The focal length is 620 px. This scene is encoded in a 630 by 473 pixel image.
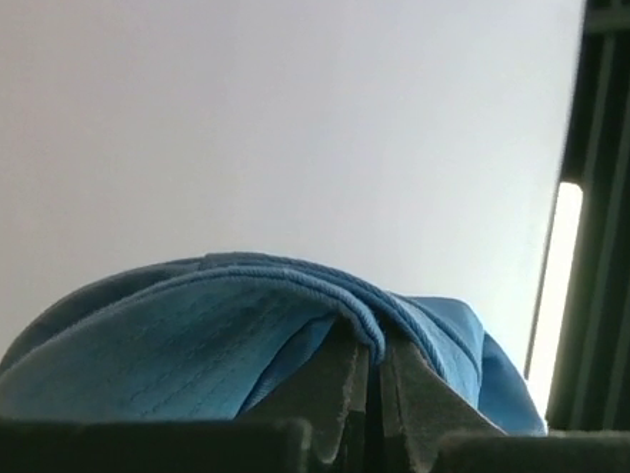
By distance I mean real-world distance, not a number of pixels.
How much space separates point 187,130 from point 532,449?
0.72 metres

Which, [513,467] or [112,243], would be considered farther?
[112,243]

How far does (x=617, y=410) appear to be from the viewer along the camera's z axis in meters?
2.34

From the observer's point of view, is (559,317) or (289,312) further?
(559,317)

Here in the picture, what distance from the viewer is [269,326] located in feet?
0.48

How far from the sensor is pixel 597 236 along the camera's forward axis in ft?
7.96

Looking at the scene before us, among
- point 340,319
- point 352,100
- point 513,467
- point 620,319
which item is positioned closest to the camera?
point 513,467

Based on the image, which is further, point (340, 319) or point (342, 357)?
point (340, 319)

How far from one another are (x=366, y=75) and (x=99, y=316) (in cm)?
67.9

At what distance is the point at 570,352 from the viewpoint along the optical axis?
2.58 meters

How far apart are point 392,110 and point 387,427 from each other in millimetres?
758

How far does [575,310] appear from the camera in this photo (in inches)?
100.64

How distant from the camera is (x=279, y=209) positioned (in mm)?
782

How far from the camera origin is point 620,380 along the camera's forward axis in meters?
2.31

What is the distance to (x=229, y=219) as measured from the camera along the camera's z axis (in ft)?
2.50

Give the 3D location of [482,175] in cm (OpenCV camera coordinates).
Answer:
(24.4, -8.9, 87.8)

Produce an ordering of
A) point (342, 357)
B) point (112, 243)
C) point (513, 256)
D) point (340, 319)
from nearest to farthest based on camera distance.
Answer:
point (342, 357) < point (340, 319) < point (112, 243) < point (513, 256)

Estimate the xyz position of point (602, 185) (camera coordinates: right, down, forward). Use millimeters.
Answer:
(1163, -209, 2391)

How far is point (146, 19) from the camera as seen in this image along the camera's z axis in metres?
0.69

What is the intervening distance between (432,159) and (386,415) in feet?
2.57

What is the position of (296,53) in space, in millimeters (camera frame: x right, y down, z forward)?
(-20, -218, 748)

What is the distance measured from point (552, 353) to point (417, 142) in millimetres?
2168

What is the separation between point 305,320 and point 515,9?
82.1 cm
